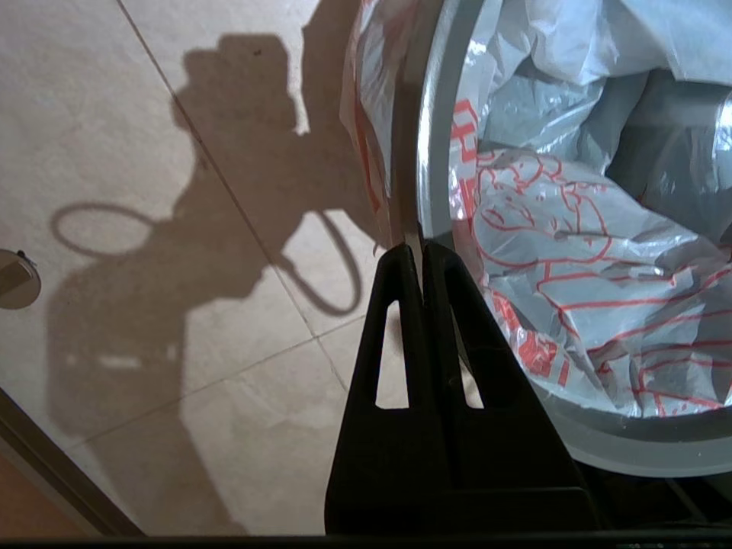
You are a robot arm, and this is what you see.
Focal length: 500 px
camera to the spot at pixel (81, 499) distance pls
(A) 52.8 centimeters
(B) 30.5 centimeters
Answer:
(A) 52.8 centimeters
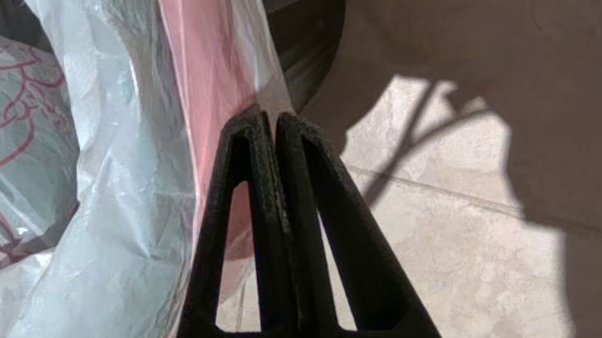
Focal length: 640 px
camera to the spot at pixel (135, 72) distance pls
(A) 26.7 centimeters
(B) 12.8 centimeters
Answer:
(B) 12.8 centimeters
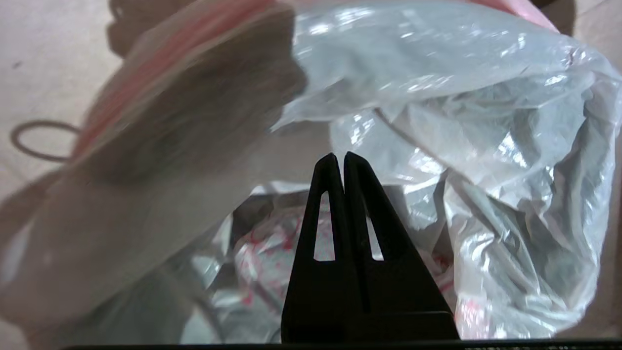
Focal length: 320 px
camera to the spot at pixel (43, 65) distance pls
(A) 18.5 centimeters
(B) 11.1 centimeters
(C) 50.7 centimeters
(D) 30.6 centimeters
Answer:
(D) 30.6 centimeters
